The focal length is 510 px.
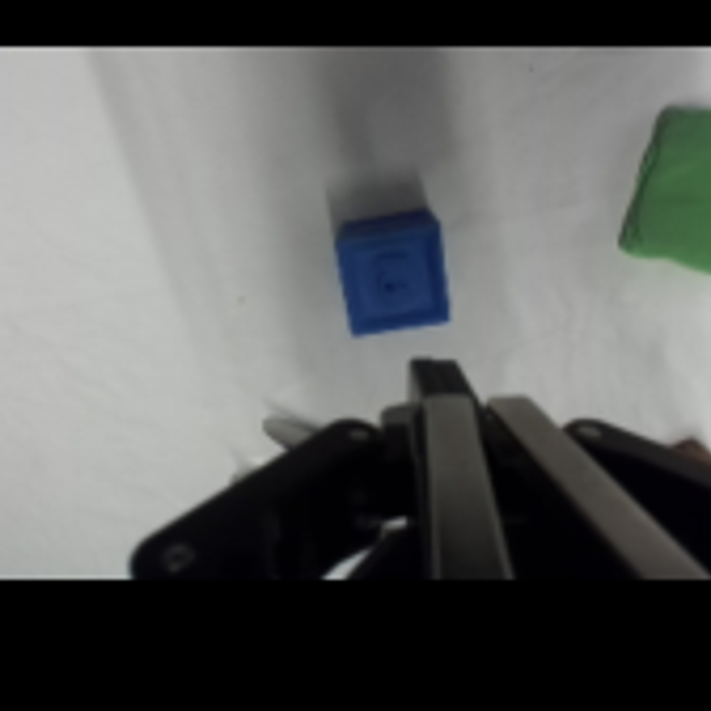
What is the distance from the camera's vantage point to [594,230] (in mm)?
307

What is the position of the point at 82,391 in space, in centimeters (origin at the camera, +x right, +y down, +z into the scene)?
(-19.2, 2.5, 35.5)

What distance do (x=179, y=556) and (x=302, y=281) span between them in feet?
0.827

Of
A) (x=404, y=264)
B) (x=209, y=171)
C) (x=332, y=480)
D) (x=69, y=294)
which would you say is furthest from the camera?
(x=69, y=294)

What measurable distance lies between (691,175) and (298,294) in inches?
9.05

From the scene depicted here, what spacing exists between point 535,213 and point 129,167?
0.802ft

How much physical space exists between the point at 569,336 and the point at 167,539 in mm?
302

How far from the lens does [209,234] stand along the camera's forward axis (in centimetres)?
31.0

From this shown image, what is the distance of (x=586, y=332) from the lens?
1.088ft

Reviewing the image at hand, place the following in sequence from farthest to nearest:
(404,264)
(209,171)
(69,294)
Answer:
(69,294) → (209,171) → (404,264)

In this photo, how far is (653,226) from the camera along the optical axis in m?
0.293

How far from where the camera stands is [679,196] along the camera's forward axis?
281 millimetres

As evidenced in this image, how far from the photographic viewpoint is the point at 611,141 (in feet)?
0.942

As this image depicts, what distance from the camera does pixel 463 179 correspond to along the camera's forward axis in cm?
29.6

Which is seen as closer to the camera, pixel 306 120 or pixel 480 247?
pixel 306 120

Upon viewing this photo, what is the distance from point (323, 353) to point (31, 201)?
206 millimetres

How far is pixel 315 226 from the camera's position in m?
0.308

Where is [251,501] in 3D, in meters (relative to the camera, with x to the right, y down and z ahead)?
(-0.019, 0.026, 0.094)

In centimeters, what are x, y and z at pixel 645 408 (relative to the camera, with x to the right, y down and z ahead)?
(19.2, 3.5, 35.2)

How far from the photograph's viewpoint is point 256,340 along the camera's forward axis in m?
0.338

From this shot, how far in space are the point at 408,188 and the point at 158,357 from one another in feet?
0.651

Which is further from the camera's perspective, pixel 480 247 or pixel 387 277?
pixel 480 247

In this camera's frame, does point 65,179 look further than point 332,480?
Yes
